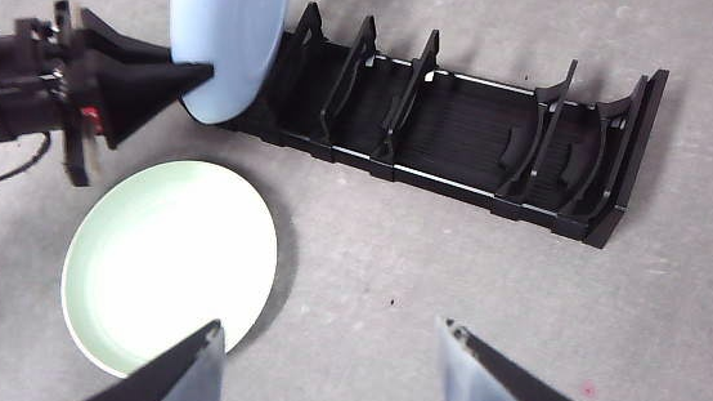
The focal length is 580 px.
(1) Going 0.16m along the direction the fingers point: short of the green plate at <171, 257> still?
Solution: Yes
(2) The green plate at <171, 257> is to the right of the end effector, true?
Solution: No
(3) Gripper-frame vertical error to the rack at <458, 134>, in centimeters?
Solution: 4.3cm down
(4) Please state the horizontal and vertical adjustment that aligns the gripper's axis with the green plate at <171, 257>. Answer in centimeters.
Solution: 15.7cm left; 15.2cm down
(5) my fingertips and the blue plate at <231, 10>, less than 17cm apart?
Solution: No
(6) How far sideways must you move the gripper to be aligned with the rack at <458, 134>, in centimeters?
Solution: 10.6cm right
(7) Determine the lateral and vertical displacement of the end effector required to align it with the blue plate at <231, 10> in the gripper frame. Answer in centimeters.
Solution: 7.6cm left; 6.3cm up
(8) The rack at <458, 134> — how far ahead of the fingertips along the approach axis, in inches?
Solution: 16.1in
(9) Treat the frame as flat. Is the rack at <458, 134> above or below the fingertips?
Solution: Above
